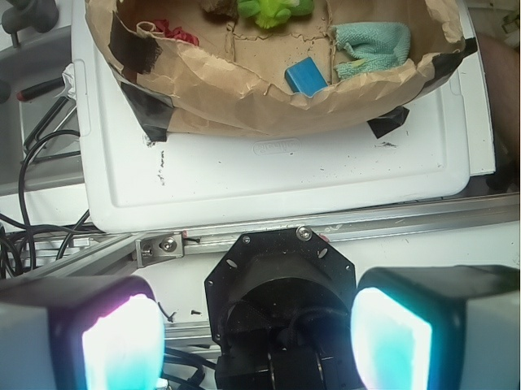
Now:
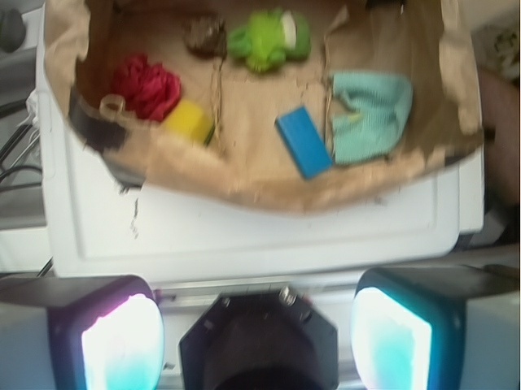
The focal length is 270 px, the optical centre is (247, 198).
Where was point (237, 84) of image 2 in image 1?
[248, 43]
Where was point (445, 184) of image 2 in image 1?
[453, 128]
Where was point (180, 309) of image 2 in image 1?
[204, 252]
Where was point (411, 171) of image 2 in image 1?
[404, 75]
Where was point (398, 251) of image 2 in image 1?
[409, 192]
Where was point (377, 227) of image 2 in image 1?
[387, 168]
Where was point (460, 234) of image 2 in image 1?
[471, 175]
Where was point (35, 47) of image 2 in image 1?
[69, 25]
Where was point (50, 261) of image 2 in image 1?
[87, 212]
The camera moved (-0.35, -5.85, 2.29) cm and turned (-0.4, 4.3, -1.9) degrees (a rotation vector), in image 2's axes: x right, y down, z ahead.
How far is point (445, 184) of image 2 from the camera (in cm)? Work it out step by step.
Same point in image 1: (453, 128)
Lens distortion: too large to triangulate
Estimated depth ≈ 27.4 cm
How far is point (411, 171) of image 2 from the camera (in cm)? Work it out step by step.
Same point in image 1: (404, 75)
Lens distortion: too large to triangulate
Estimated depth ≈ 14.0 cm
